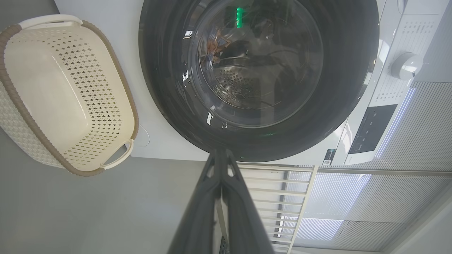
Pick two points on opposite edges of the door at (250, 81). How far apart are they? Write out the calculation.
Real size ≈ 45.2 cm
Edge pixels: (145, 81), (363, 81)
Size in the image = 363 − 145 = 218 px
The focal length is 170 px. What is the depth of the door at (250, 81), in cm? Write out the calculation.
Depth = focal length × real size ÷ size in the image = 170 × 45.2 ÷ 218 = 35.2 cm
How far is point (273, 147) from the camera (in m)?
0.42
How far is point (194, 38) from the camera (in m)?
0.38
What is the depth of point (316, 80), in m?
0.37
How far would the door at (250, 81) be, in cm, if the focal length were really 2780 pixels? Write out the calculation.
Depth = focal length × real size ÷ size in the image = 2780 × 45.2 ÷ 218 = 576.4 cm
